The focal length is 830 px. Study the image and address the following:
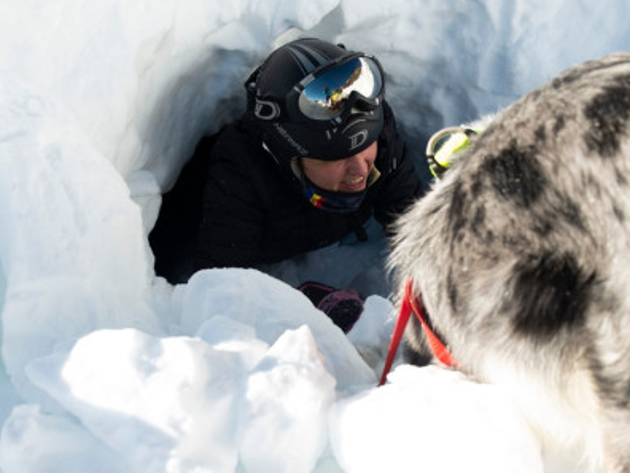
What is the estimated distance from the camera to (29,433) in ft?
5.01

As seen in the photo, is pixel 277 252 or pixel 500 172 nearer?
pixel 500 172

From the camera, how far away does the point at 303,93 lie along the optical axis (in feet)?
10.7

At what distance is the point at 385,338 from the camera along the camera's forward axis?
2394 millimetres

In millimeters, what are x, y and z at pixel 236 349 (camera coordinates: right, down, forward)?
(-168, 243, 1780)

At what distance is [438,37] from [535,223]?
2471mm

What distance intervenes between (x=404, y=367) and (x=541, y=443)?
34 centimetres

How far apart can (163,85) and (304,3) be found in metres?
0.67

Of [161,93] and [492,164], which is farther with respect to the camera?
[161,93]

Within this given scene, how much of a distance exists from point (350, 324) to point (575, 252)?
68.4 inches

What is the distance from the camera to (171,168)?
145 inches

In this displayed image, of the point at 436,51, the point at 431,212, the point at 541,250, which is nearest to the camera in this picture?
the point at 541,250

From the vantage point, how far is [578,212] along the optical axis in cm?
136

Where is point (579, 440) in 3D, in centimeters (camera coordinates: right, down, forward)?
(51, 39, 156)

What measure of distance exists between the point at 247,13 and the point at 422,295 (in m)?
1.96

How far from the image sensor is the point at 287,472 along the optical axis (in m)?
1.57

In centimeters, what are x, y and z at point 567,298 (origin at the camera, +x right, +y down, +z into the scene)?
(43, 11, 138)

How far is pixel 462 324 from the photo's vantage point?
1649mm

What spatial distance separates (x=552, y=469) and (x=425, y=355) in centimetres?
39

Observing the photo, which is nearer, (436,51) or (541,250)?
(541,250)

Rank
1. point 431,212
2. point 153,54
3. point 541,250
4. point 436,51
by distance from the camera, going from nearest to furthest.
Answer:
point 541,250 < point 431,212 < point 153,54 < point 436,51

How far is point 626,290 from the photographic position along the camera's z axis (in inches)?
50.6

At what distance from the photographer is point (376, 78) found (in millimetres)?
3350
